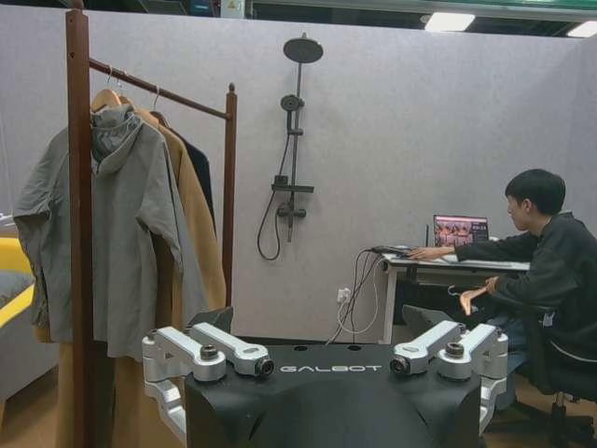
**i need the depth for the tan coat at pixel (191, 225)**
Approx. 98.7 centimetres.

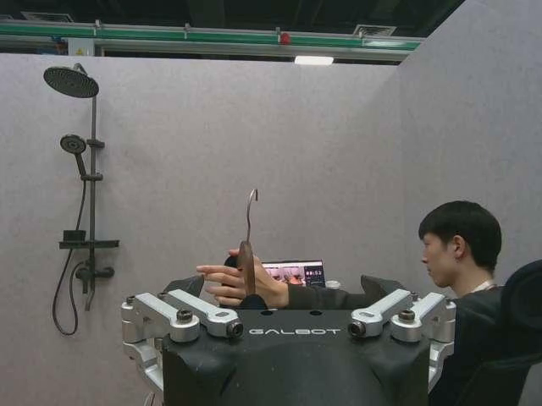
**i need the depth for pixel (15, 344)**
Approx. 174.3 centimetres.

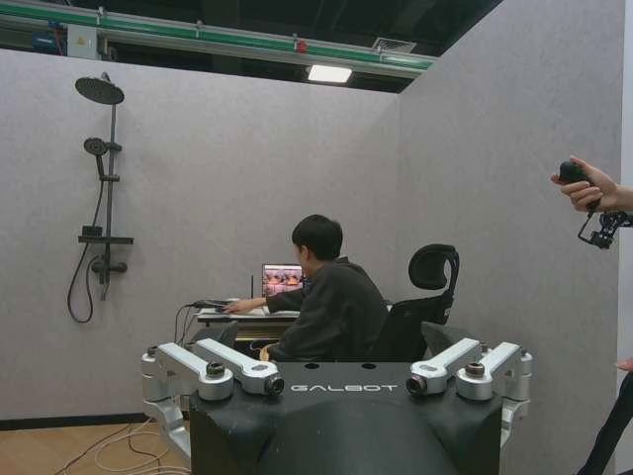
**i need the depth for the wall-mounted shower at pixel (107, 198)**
Approx. 227.1 centimetres.

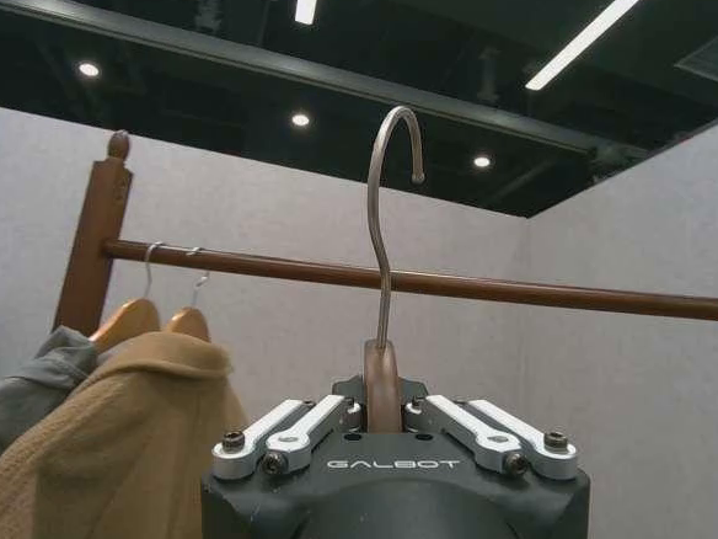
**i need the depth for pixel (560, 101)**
Approx. 430.1 centimetres.

